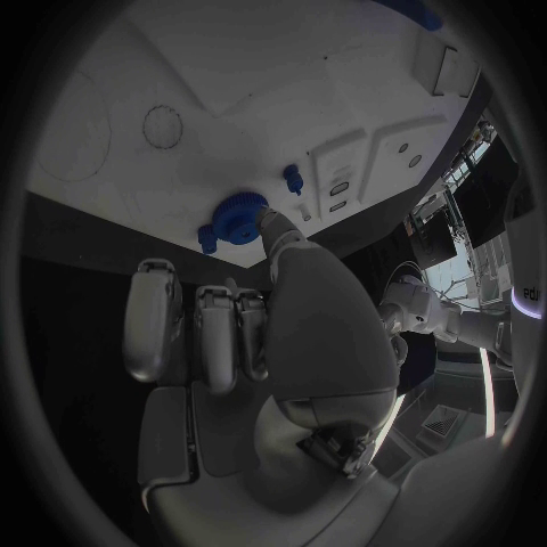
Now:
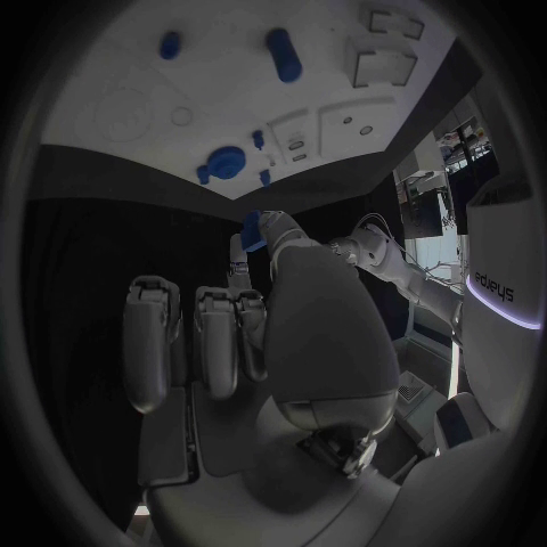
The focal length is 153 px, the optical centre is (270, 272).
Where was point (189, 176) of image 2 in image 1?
[188, 241]
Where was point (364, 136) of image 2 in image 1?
[411, 168]
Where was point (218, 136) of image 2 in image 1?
[229, 172]
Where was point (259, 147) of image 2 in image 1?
[297, 191]
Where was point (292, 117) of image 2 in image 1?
[344, 143]
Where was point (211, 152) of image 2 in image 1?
[218, 202]
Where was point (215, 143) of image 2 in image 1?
[224, 187]
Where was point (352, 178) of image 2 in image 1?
[379, 223]
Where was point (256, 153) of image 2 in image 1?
[287, 202]
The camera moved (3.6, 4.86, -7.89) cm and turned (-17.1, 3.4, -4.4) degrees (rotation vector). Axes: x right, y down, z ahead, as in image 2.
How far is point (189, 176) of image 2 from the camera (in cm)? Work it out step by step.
Same point in image 1: (188, 241)
Lens distortion: too large to triangulate
Estimated depth ~ 21.5 cm
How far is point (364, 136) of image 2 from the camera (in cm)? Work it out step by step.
Same point in image 1: (411, 168)
Lens distortion: too large to triangulate
Estimated depth ~ 19.2 cm
